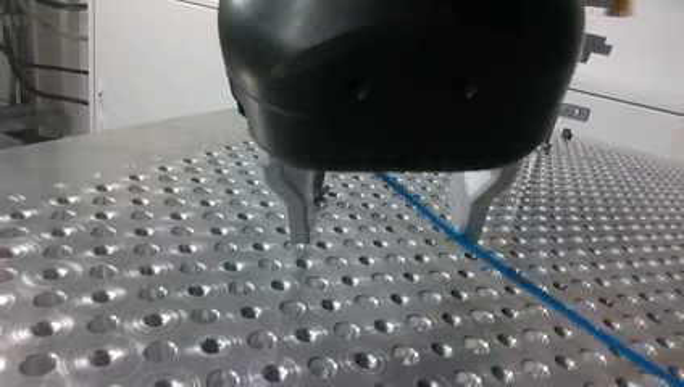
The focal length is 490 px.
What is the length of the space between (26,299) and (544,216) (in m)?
0.27

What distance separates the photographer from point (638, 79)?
1.17 meters

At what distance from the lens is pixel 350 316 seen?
167 millimetres

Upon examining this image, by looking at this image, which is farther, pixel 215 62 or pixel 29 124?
pixel 29 124

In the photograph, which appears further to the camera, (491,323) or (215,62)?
(215,62)

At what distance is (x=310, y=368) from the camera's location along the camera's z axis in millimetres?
141

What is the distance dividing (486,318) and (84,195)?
0.567ft

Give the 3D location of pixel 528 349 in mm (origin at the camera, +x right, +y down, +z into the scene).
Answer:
(63, 49, 171)

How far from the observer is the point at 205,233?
0.20m

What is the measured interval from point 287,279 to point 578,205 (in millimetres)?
248

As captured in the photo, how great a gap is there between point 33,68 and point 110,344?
196.1 centimetres

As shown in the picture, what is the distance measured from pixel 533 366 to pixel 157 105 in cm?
144.6

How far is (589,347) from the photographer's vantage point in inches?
7.08

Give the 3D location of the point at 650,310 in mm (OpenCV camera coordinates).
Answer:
(134, 45, 218)

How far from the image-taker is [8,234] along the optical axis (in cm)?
17.2

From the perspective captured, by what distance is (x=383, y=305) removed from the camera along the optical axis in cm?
17.7

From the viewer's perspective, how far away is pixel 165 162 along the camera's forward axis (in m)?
0.27

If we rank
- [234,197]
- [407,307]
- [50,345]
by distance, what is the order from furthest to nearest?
[234,197] > [407,307] > [50,345]

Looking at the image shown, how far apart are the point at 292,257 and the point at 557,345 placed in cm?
10.4

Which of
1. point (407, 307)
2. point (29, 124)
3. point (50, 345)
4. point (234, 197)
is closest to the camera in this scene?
point (50, 345)

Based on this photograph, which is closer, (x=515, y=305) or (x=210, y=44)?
(x=515, y=305)

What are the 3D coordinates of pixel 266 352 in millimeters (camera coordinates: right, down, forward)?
(-23, 42, 143)

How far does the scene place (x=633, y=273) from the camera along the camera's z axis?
9.95 inches
